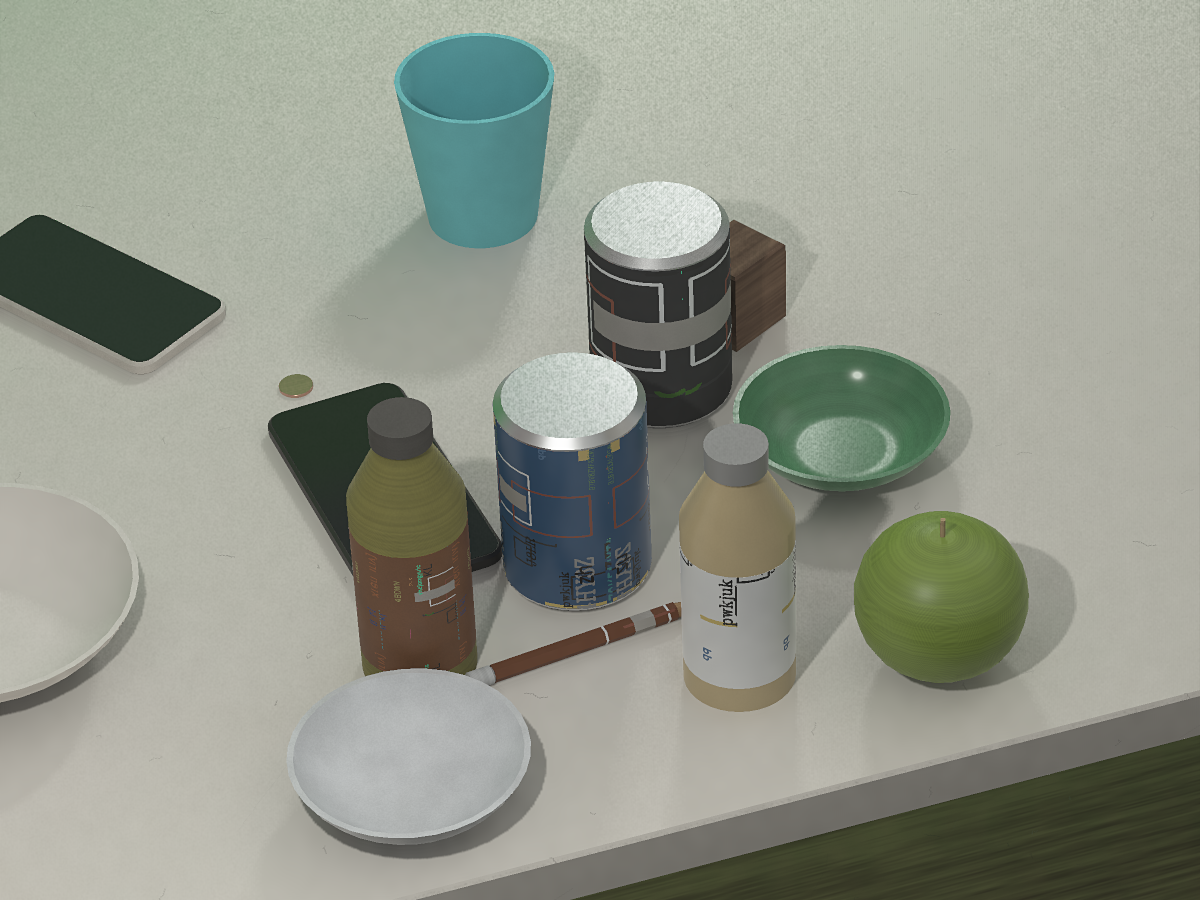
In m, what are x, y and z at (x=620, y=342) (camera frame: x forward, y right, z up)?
(2.076, 0.010, 0.055)

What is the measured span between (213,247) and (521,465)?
0.364 meters

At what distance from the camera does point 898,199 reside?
7.407 feet

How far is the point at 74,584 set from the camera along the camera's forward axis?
79.47 inches

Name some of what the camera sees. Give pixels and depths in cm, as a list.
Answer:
- pencil (577, 644): 197.2 cm
- bowl (844, 416): 210.6 cm

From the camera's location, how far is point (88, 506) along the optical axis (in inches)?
79.74

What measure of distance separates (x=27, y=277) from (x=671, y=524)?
0.407 metres

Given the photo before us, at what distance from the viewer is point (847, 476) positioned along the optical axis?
81.44 inches

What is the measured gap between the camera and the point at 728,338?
2100 millimetres

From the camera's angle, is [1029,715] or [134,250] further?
[134,250]

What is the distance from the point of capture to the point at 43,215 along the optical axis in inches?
88.95

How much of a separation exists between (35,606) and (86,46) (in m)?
0.503

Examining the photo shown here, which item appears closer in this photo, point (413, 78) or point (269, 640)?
point (269, 640)

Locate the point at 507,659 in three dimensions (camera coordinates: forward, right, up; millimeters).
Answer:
(1964, -45, -101)

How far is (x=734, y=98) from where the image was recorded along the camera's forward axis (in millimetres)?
2339

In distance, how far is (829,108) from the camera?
91.64 inches

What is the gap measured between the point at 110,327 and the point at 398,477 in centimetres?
34.9

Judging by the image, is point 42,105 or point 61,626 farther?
point 42,105
